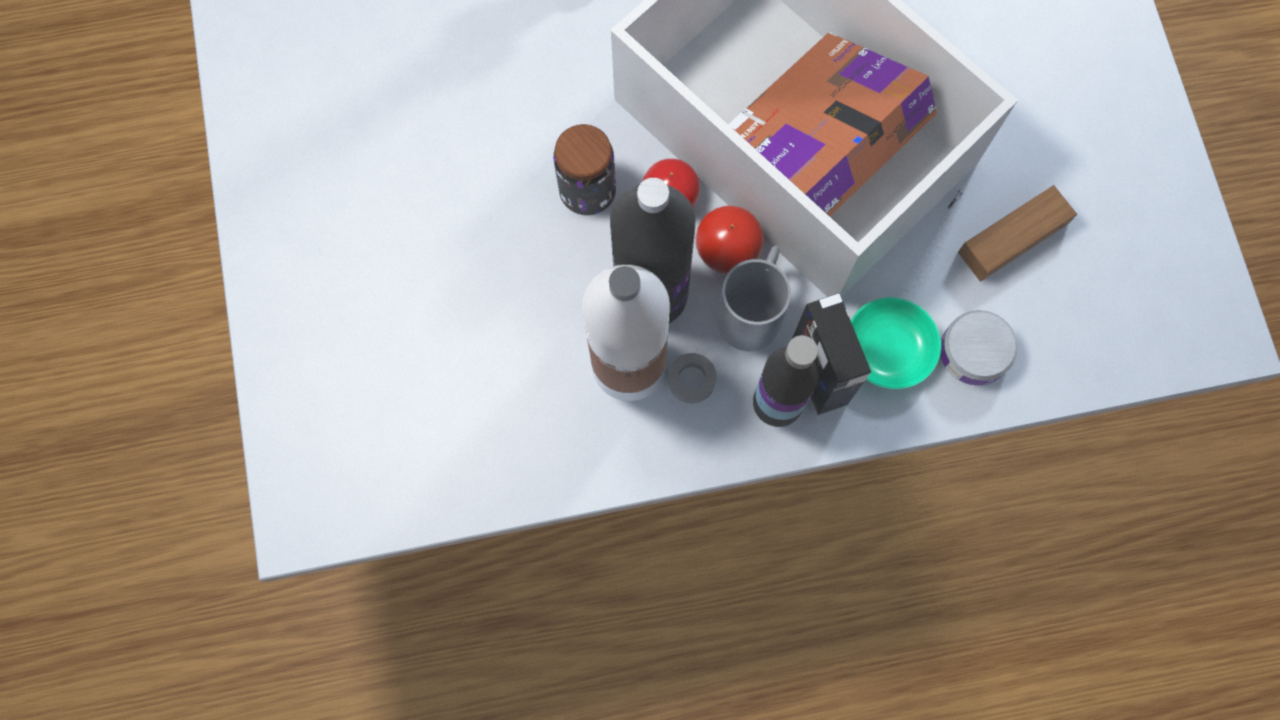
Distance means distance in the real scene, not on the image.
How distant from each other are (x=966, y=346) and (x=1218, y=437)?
0.943 m

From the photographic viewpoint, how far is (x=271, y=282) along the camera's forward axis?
4.849 ft

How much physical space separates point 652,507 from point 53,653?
1.025 metres

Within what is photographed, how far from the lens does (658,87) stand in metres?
1.391

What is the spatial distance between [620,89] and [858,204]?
1.064 ft

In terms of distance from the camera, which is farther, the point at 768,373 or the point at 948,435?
the point at 948,435

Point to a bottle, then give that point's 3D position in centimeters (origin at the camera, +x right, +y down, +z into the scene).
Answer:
(787, 382), at (15.4, 2.3, 127.0)

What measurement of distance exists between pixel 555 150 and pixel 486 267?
7.07 inches

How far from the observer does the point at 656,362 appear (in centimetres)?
131.8

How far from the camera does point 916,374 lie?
143.1 centimetres

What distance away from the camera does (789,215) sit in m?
1.370

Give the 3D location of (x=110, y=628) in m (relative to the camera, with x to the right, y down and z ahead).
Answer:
(-0.885, 0.449, 2.036)

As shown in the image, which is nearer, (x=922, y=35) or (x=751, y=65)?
(x=922, y=35)

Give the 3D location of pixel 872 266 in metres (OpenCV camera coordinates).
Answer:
(0.282, -0.113, 1.476)

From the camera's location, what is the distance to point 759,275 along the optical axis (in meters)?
1.407

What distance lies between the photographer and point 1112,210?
58.93 inches

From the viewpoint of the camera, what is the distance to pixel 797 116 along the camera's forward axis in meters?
1.434

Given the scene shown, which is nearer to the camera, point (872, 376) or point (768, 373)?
point (768, 373)
